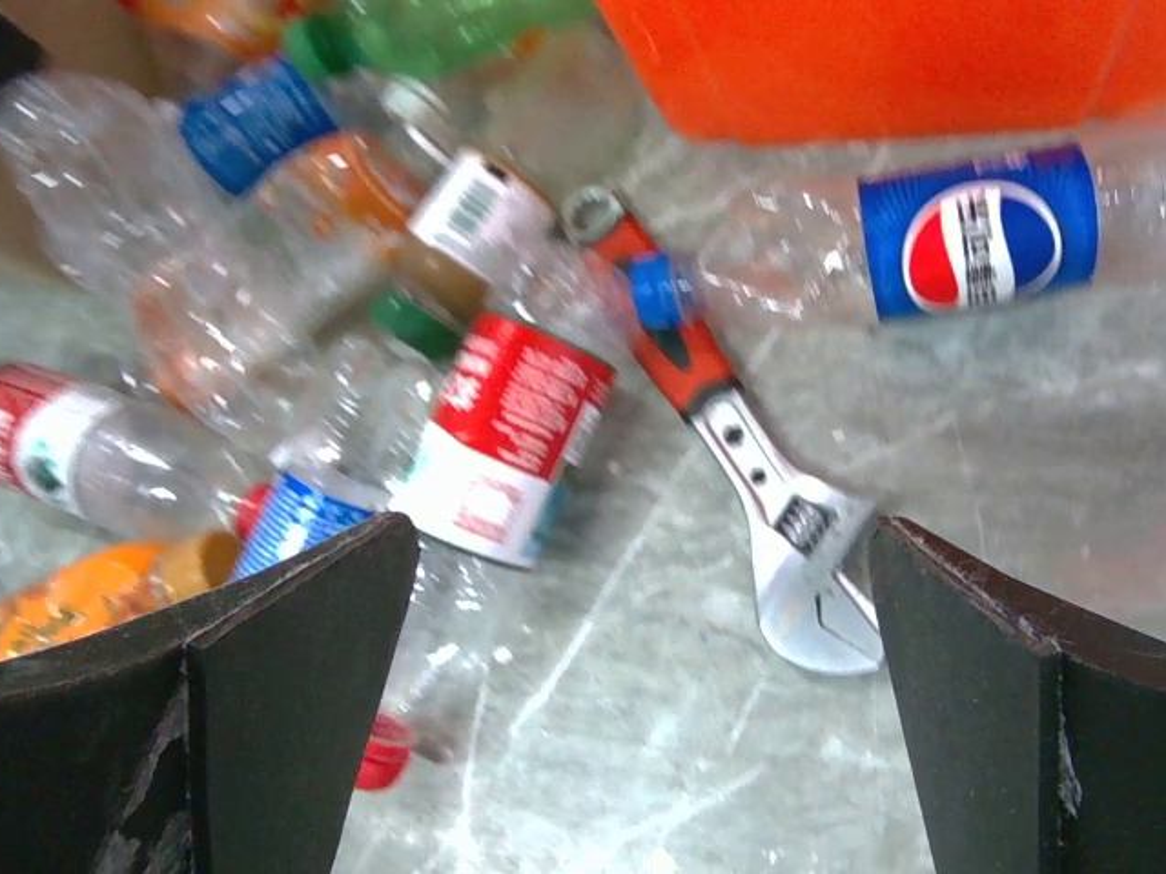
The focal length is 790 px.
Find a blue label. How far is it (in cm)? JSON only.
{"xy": [982, 228], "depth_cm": 27.3}
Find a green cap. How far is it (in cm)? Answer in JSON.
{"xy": [414, 326], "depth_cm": 35.7}
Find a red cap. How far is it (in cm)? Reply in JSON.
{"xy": [246, 514], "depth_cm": 36.8}
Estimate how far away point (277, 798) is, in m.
0.098
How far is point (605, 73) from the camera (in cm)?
38.0
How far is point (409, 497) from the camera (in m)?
0.305
